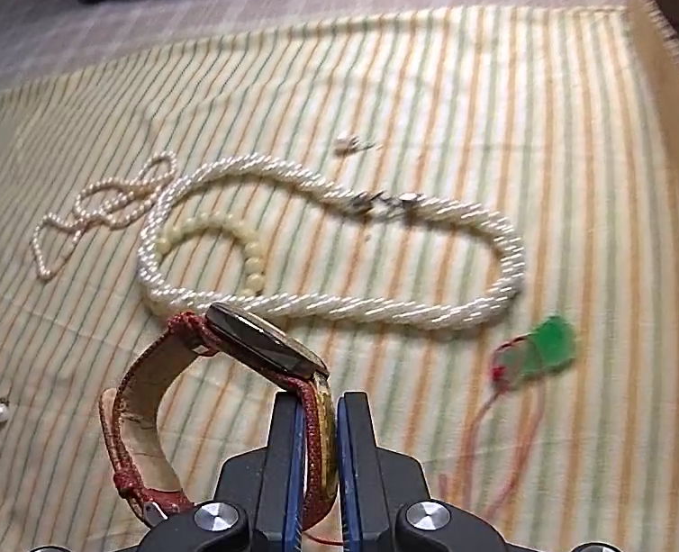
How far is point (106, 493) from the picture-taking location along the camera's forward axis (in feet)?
0.63

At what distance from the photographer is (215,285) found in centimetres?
23.1

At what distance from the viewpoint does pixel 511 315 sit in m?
0.19

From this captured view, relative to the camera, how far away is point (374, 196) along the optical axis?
0.23 meters

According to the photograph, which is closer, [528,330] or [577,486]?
[577,486]

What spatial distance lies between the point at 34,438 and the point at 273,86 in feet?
0.71

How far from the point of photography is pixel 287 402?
11.3cm

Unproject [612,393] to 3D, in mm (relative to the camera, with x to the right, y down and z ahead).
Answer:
(93, 40, 170)

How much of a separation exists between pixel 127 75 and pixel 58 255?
0.14 m

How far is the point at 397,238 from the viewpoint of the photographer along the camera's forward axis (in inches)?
8.75

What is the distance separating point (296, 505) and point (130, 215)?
0.718 feet

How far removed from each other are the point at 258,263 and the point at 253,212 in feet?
0.10

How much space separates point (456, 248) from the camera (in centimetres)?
21.4

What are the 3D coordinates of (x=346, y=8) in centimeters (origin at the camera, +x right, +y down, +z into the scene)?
(0.5, -16.7, 31.9)

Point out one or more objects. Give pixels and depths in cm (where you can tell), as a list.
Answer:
- pearl necklace [332, 253]
- red watch [206, 388]: 20.7 cm

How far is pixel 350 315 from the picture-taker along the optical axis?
20.6 cm

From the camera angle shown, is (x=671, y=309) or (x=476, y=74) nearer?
(x=671, y=309)

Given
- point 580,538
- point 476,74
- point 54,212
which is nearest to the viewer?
point 580,538
